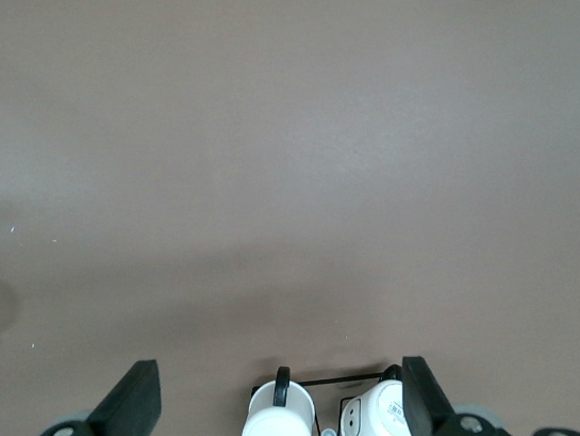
Query: Give me the depth of the spot at x=123, y=148. Measure in mm.
Result: 628
Query: Distance of the spot at x=67, y=215 from the lens, in mm?
Result: 643
Query: Tell me the distance from the viewpoint to the spot at x=361, y=279. Measure in mm.
Result: 633
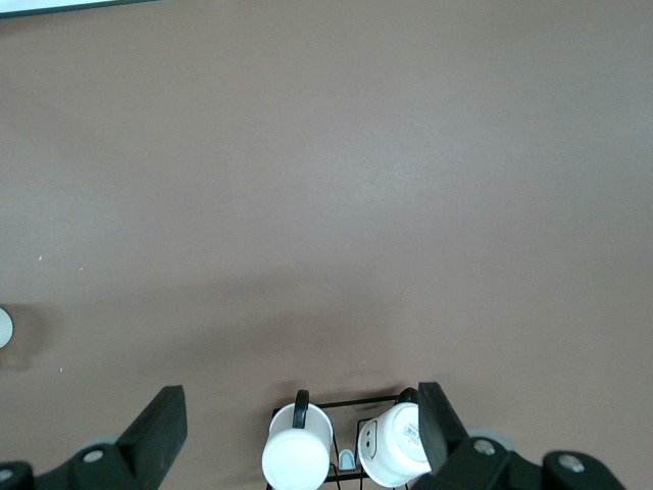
Query: Give me the depth of the spot at x=199, y=66. Measure in mm.
Result: 591
Query: Distance of the spot at x=373, y=63 from the lens, in mm?
Result: 591
Query: Tell me the distance from the viewpoint to the spot at x=244, y=382. Measure in mm.
Result: 647
